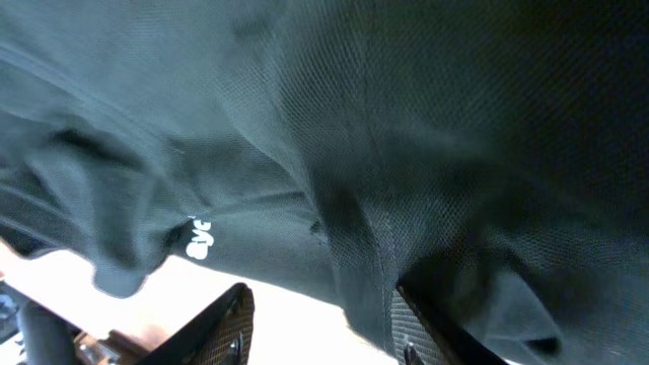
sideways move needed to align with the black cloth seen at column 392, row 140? 0.018 m to the right.
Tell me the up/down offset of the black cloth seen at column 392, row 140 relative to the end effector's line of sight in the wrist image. 0.046 m up.
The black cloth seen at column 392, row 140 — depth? About 0.083 m.
